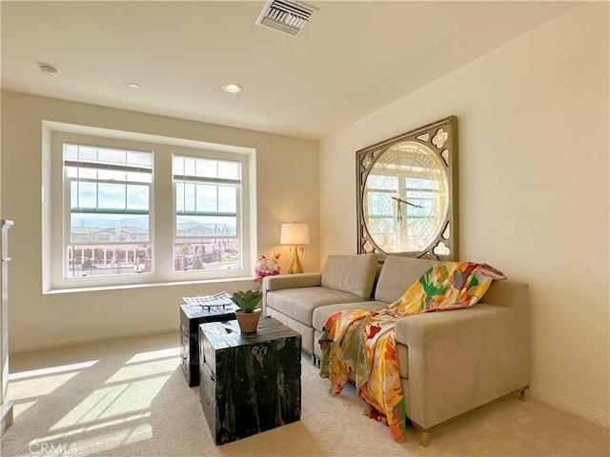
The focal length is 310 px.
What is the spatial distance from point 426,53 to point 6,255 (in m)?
3.12

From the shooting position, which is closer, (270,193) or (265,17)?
(265,17)

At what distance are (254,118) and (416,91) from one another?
71.3 inches

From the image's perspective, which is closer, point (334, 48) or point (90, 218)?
point (334, 48)

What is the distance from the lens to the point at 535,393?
6.84ft

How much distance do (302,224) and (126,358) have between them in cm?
244

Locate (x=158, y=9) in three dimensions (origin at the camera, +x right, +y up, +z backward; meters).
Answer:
(-0.89, 1.33, -1.89)

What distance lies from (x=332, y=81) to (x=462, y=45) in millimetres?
1047

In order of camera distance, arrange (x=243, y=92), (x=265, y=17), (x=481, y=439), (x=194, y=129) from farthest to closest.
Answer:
(x=194, y=129) > (x=243, y=92) > (x=265, y=17) > (x=481, y=439)

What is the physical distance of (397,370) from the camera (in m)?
1.71

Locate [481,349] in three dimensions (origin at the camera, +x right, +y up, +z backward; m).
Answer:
(1.02, -0.70, -1.80)

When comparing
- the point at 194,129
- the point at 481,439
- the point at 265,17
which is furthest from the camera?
the point at 194,129

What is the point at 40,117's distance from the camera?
3.05 meters

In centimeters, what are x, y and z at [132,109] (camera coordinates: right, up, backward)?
(-191, 131, -343)

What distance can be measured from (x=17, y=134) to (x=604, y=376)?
495 cm

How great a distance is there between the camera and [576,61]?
191 centimetres

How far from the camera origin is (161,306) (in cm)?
357

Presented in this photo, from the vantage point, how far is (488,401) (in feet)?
6.08

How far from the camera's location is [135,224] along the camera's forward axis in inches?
147

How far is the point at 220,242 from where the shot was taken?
14.0 ft

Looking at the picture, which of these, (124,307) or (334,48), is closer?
(334,48)

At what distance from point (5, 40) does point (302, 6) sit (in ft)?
6.85

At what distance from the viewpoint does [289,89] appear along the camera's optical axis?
9.68 ft
